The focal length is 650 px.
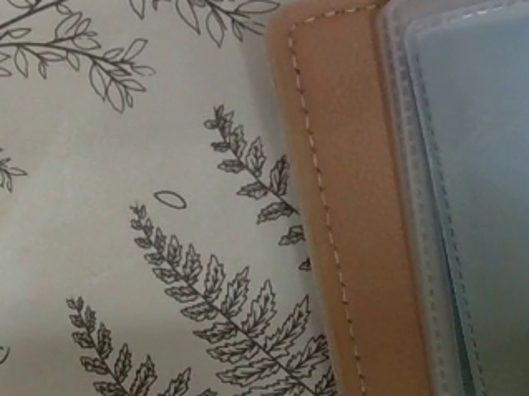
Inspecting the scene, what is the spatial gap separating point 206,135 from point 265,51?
16 millimetres

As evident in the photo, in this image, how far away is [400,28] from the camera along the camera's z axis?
90 millimetres

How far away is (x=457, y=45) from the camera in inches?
3.56

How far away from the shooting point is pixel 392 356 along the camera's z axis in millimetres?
101

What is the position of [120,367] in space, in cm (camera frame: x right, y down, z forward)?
(-2.3, 2.7, 10.4)

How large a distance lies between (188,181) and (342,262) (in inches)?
1.05

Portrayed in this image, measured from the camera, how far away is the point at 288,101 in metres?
0.10

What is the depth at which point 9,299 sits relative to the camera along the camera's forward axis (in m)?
0.10

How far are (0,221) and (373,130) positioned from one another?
0.06 metres

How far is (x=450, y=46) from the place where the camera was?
9.0 centimetres

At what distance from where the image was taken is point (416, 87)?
0.09 meters

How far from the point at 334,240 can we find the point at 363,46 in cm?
2.9

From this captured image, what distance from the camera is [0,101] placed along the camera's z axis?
0.10m

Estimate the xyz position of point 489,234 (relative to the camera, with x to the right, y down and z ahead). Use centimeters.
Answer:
(3.2, 0.5, 9.6)

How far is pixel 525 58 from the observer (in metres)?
0.09

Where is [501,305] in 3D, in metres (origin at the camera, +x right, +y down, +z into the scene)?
(0.034, 0.015, 0.098)

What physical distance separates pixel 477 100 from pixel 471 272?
0.03 metres

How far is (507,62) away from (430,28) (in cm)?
1.2
